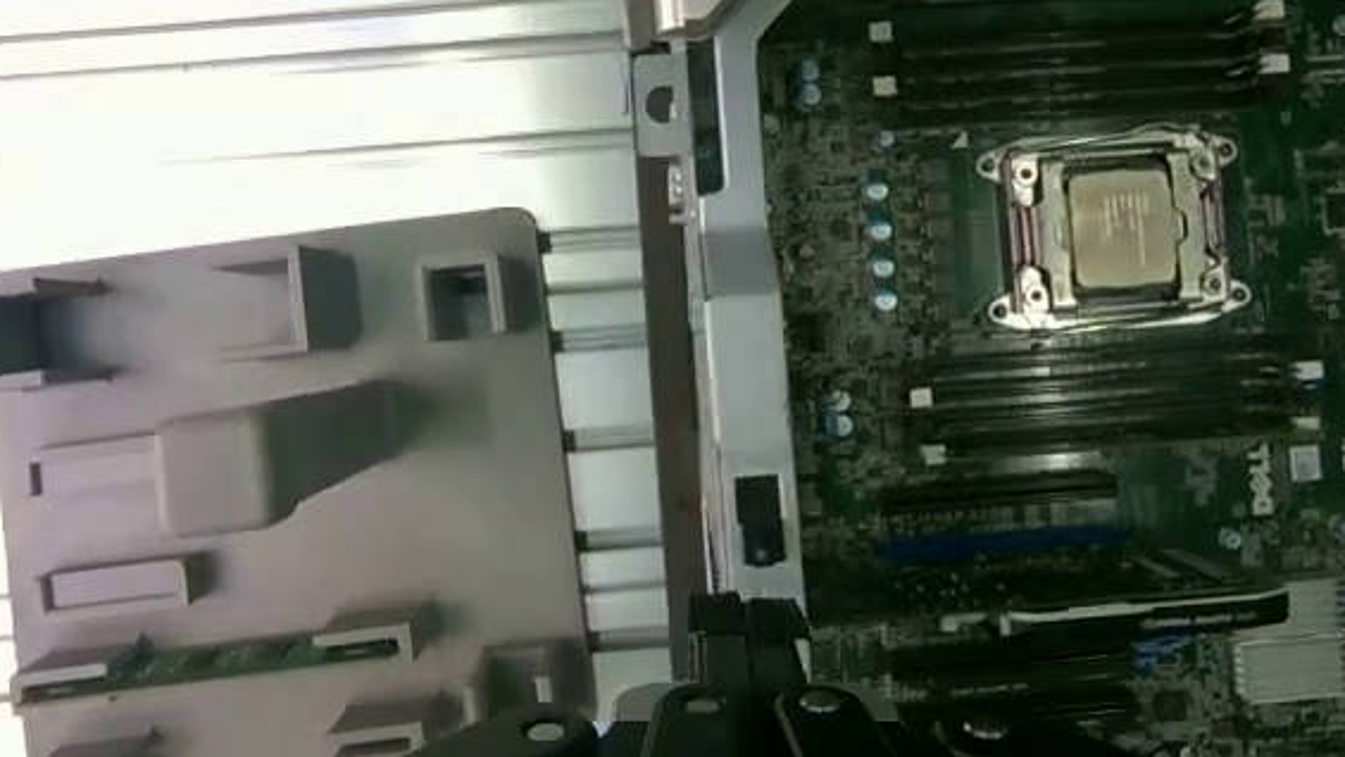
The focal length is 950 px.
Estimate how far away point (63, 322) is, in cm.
36.4
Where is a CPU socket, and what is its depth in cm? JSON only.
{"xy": [1112, 215], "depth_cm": 35.4}
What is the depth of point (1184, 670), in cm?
35.5
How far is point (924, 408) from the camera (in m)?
0.355
